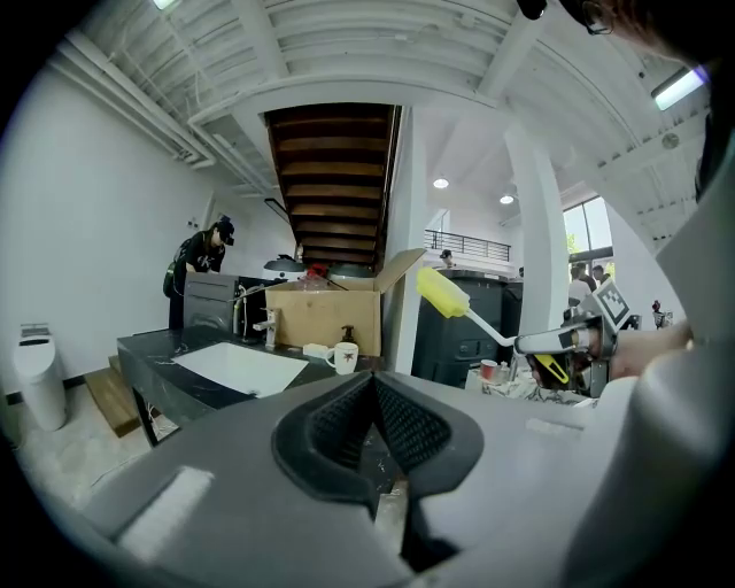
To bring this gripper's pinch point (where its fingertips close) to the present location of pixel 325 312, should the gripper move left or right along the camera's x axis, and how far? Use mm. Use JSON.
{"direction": "left", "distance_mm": 191}

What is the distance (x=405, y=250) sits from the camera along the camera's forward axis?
0.971 metres

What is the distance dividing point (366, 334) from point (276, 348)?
39.8cm

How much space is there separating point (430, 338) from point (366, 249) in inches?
71.95

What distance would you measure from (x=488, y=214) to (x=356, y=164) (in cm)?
272.7

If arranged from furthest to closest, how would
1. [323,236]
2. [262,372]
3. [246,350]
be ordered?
[323,236], [246,350], [262,372]

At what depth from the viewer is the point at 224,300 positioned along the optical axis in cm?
86.0

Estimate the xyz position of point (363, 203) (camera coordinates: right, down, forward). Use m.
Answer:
(-0.071, -1.086, 2.033)

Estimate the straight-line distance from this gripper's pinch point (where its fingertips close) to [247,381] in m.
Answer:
0.530

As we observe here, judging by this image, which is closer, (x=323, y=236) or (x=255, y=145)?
(x=255, y=145)

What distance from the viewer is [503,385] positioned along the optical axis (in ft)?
1.940

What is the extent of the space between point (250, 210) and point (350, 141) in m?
2.569

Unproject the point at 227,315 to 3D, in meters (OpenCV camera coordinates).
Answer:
(-0.842, 0.147, 0.863)

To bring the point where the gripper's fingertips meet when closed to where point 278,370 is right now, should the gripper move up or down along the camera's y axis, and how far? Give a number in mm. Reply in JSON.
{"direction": "down", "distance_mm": 226}

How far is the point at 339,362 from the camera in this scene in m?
0.526

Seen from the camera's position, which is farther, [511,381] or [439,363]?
[439,363]

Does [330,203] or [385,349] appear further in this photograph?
[330,203]

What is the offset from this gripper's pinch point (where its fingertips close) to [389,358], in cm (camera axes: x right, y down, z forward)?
(12.9, 40.1, 99.1)

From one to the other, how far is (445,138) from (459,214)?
1.539 m

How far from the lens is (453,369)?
0.955 metres

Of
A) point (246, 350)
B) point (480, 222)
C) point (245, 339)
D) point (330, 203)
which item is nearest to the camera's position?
point (246, 350)

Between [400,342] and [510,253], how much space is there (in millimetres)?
3532

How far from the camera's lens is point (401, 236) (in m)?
1.209

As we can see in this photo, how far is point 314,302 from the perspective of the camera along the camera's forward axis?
0.710m

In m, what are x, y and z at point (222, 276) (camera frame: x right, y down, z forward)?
(-0.883, -0.087, 0.859)

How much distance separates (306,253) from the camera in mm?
2747

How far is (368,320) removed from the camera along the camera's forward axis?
71.1cm
